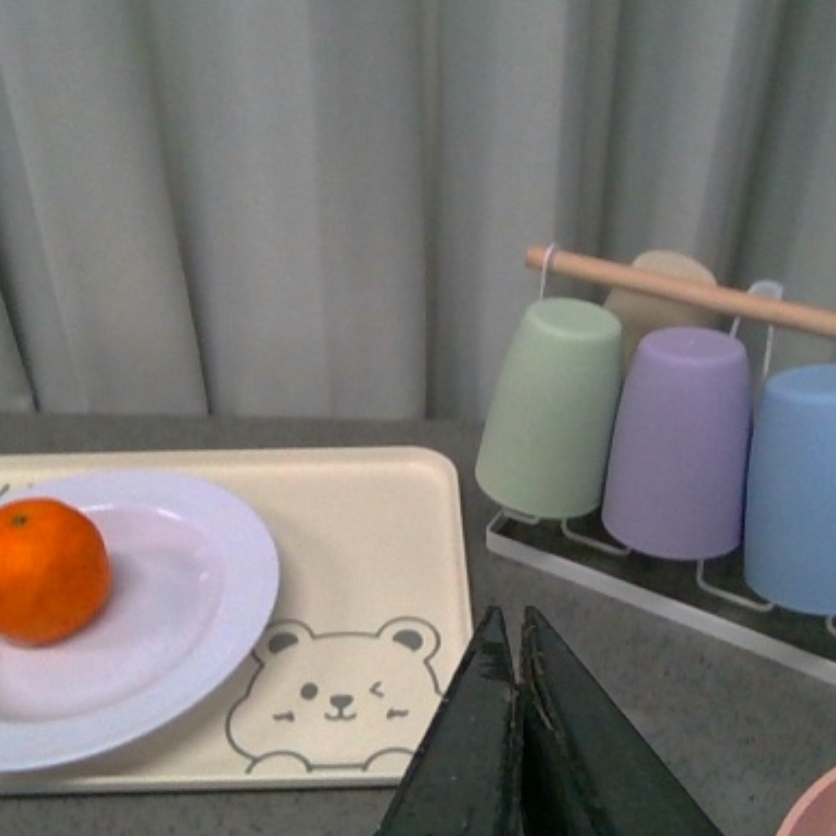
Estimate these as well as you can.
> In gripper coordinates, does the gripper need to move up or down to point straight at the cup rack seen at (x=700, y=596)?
Move the gripper down.
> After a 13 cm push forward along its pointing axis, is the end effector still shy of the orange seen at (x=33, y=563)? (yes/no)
Yes.
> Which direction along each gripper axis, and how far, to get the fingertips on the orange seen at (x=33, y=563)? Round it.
It's 21 cm to the left, 21 cm down and 28 cm forward.
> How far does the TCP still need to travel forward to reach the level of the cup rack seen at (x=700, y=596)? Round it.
I'd say 31 cm.
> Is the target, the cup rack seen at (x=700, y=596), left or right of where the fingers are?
Right!
